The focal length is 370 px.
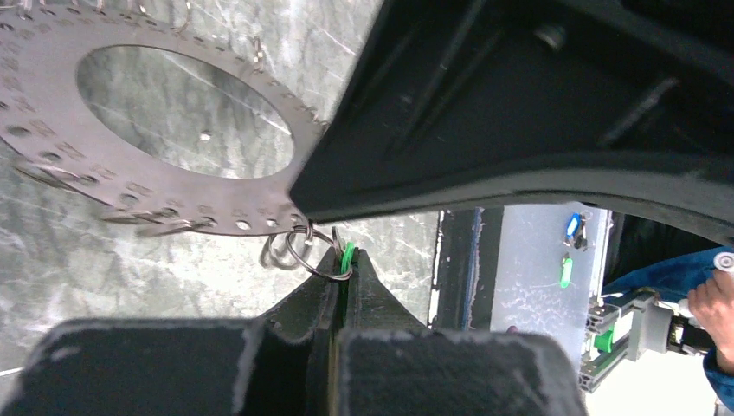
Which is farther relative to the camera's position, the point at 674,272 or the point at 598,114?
the point at 674,272

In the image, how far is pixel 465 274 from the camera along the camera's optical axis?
0.406 m

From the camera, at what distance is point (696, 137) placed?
6.4cm

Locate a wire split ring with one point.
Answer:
(303,257)

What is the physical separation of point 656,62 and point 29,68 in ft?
0.560

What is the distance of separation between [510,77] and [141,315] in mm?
212

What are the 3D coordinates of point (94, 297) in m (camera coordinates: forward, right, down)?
(0.185, -0.136, 0.044)

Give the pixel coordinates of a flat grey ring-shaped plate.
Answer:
(105, 183)

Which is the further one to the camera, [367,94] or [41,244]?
[41,244]

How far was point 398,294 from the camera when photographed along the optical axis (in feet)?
1.118

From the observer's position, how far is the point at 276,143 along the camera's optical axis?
0.792 feet

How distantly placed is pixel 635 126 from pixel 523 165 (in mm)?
20

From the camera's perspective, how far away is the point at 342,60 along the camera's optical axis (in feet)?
0.878

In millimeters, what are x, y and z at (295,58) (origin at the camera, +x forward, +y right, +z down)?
(243, -46, -99)

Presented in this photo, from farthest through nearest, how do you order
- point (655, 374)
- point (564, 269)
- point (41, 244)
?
1. point (655, 374)
2. point (564, 269)
3. point (41, 244)

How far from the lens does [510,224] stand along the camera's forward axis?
45.7cm

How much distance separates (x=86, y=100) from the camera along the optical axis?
0.174m

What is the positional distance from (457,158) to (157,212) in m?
0.087

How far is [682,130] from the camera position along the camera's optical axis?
0.065 metres
